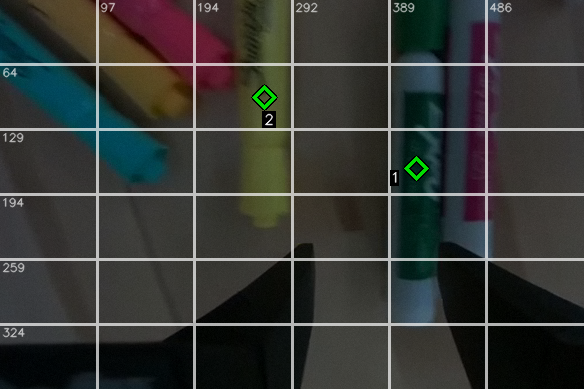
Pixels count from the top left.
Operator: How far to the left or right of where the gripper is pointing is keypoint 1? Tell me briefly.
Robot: Best guess: 1.2 centimetres right.
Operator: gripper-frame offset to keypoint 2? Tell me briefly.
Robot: Approximately 3.7 centimetres left, 4.3 centimetres up and 3.1 centimetres forward.
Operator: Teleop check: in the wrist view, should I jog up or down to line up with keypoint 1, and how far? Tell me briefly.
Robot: Roughly 2.2 centimetres up.
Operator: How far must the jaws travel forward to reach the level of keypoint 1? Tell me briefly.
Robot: Around 2.3 centimetres to go.
